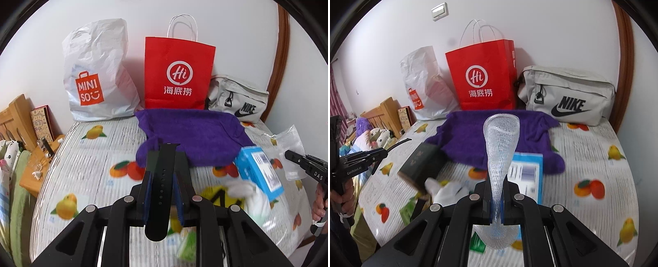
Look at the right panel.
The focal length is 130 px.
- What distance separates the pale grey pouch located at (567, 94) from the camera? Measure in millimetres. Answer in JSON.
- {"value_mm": 329}
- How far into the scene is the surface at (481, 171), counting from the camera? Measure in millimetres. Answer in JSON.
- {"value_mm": 295}
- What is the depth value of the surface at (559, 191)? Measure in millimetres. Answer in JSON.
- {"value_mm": 225}
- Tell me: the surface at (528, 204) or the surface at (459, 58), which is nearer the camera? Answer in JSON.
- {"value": "surface at (528, 204)"}
